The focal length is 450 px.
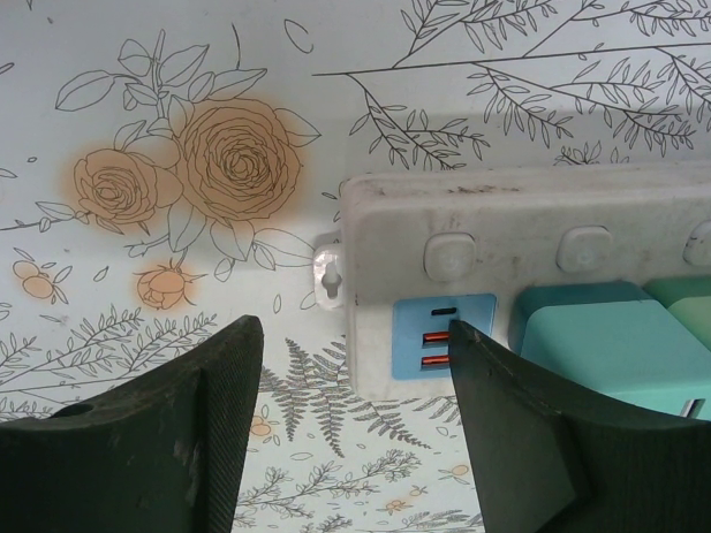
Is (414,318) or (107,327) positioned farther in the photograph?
(107,327)

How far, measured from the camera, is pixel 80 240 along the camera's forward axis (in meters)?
0.157

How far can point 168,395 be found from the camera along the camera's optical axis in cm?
8.2

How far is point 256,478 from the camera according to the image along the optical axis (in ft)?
0.742

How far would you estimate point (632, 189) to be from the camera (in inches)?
5.47

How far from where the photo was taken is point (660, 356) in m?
0.118

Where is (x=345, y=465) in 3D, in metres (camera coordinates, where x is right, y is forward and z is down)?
(-0.005, 0.226, 0.101)

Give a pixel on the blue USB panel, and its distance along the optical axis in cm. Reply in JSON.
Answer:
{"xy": [418, 327], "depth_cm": 14.9}

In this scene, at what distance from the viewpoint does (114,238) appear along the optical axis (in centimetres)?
15.7

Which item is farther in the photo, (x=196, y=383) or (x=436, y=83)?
(x=436, y=83)

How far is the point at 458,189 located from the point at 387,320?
0.047m

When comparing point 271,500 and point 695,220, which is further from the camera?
point 271,500

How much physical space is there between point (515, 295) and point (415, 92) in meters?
0.072

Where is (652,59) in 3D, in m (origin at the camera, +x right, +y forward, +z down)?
(0.093, 0.142, -0.065)

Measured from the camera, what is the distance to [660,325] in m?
0.128

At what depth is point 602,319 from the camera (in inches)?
5.16

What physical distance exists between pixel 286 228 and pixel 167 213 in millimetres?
41

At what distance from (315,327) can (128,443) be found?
0.395 feet
